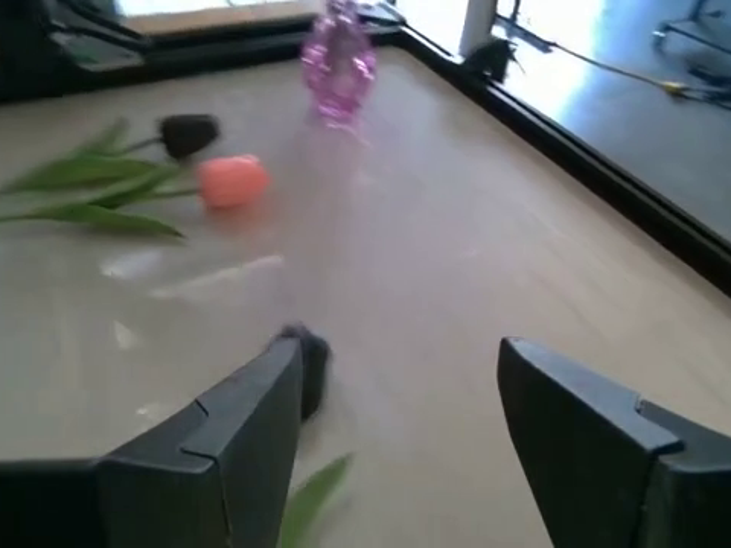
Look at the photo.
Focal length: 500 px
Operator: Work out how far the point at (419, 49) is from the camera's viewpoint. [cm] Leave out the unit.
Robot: 54
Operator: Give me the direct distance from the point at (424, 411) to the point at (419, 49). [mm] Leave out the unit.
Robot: 433
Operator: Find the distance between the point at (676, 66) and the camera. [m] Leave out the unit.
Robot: 2.78
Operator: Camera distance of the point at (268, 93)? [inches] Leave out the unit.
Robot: 18
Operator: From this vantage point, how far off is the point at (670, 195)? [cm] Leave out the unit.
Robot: 189
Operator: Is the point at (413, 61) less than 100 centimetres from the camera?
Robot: Yes
